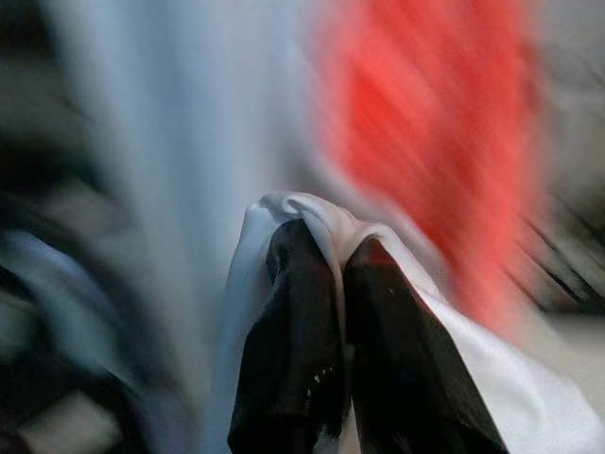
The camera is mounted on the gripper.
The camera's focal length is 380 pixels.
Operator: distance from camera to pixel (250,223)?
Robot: 10.4 centimeters
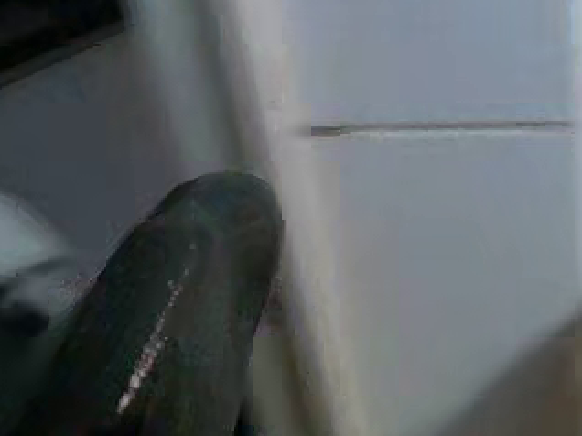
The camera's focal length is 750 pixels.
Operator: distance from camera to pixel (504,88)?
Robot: 29.0 centimeters
